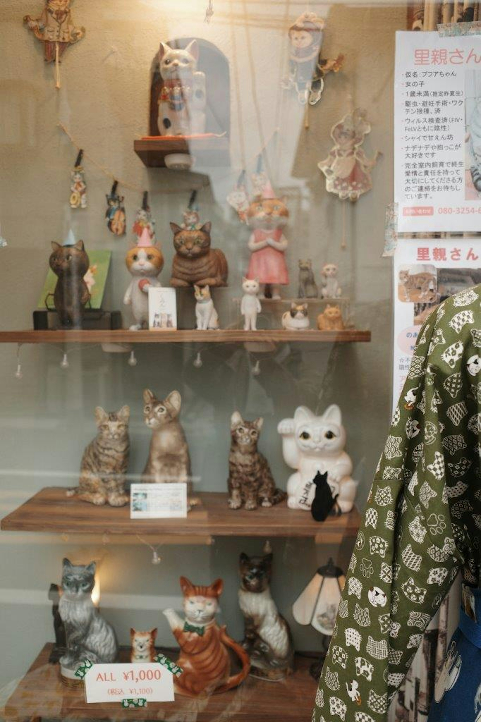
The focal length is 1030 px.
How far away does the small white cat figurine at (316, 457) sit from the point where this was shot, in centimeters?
175.7 centimeters, roughly.
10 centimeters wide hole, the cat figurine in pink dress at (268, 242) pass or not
yes
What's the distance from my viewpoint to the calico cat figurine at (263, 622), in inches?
Looks like 70.1 inches.
